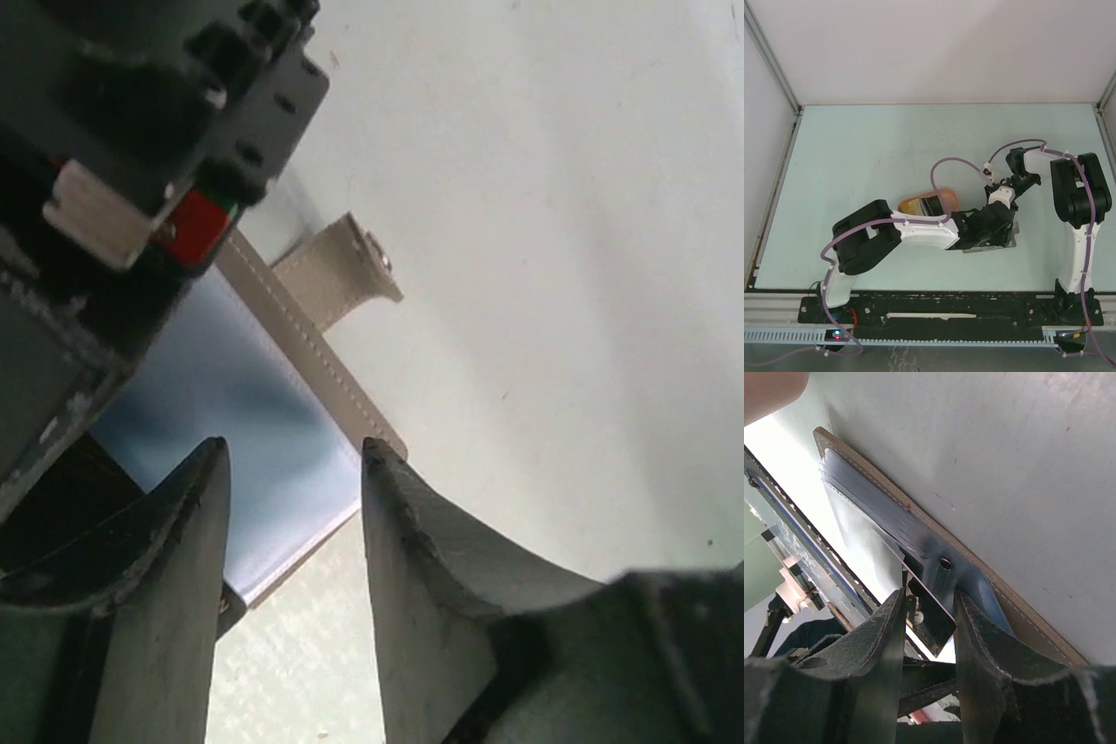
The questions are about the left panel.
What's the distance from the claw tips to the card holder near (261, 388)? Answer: The fingertips are 0.02m from the card holder near (261, 388).
